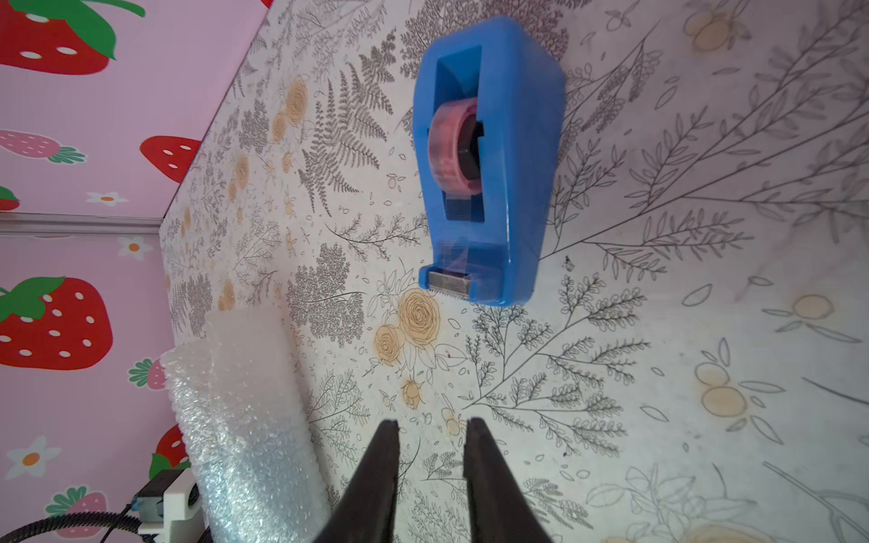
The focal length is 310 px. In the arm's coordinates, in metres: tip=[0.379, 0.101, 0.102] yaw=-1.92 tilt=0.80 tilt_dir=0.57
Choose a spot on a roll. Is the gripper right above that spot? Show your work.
Roll: pixel (244, 424)
Spot straight below the gripper: (536, 365)
Error right in the picture ≈ -0.249 m
Error up in the picture ≈ -0.090 m
Picture right, in the arm's axes = (cos(yaw), sin(yaw)) = (cos(-1.92), sin(-1.92)) = (-0.342, -0.940)
Picture up, in the arm's axes = (-sin(yaw), cos(yaw)) = (0.940, -0.342)
Move = error right × picture right + error up × picture up = -0.249 × (-0.342, -0.940) + (-0.090) × (0.940, -0.342) = (0.001, 0.265) m
Goal = tip + move = (0.379, 0.101) + (0.001, 0.265) = (0.380, 0.366) m
Distance to move = √(0.001² + 0.265²) = 0.265 m
Lined up (within 0.02 m)? 0.265 ≥ 0.02, so no
